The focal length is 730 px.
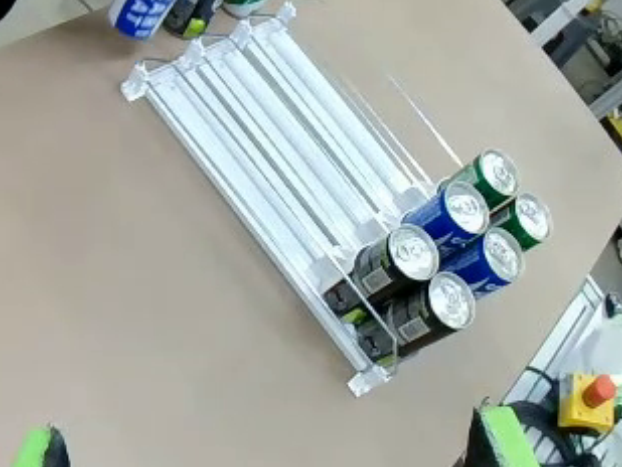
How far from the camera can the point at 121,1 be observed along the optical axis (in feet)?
2.11

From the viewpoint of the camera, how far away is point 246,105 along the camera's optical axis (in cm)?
75.1

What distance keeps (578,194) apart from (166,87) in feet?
2.05

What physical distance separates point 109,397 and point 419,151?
19.03 inches

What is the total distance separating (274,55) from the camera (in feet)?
2.64

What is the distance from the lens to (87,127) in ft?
2.13

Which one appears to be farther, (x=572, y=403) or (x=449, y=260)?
(x=572, y=403)

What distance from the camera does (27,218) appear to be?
584mm

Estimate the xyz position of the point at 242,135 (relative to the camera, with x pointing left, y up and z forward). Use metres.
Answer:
(0.068, 0.099, 0.732)

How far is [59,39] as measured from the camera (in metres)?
0.67

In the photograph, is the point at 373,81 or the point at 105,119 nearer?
the point at 105,119

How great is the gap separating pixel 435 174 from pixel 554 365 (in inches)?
15.77

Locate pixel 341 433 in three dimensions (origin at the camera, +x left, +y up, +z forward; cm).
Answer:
(-3.0, -18.4, 65.7)

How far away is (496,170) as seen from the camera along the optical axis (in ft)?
2.28

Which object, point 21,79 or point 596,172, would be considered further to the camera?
point 596,172

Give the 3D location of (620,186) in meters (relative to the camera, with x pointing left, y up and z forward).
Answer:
(-0.497, 0.074, 1.094)

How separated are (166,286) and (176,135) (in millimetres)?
159

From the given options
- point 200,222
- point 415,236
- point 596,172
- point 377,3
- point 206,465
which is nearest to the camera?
point 206,465

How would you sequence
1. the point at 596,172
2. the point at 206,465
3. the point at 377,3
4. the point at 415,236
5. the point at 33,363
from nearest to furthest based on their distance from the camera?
1. the point at 33,363
2. the point at 206,465
3. the point at 415,236
4. the point at 377,3
5. the point at 596,172

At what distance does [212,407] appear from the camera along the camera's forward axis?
60.3cm

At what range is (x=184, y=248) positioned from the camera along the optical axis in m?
0.65

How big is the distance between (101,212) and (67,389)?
0.16m

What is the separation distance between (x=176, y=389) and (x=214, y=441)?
5.5 centimetres
